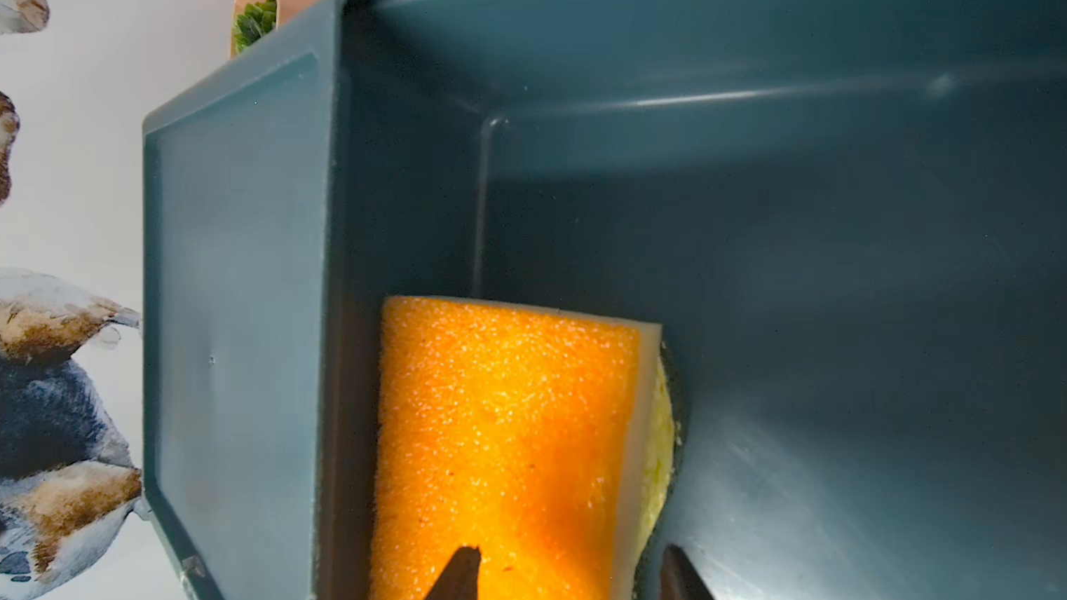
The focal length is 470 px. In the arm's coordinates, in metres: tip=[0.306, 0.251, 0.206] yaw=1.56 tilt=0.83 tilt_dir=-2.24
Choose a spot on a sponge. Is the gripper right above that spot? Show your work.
Sponge: pixel (498, 456)
Spot straight below the gripper: (573, 570)
Gap right in the picture ≈ -0.015 m
Gap up in the picture ≈ 0.020 m
Picture right, in the arm's axes = (cos(yaw), sin(yaw)) = (cos(1.56), sin(1.56)) = (0.011, 1.000)
Picture up, in the arm's axes = (-sin(yaw), cos(yaw)) = (-1.000, 0.011)
Move = gap right · picture right + gap up · picture up = -0.015 · (0.011, 1.000) + 0.020 · (-1.000, 0.011) = (-0.020, -0.015) m
New position = tip + move = (0.306, 0.251) + (-0.020, -0.015) = (0.286, 0.236) m
Length of the move = √((-0.020)² + (-0.015)²) = 0.025 m
Lined up (within 0.02 m)? 0.025 ≥ 0.02, so no
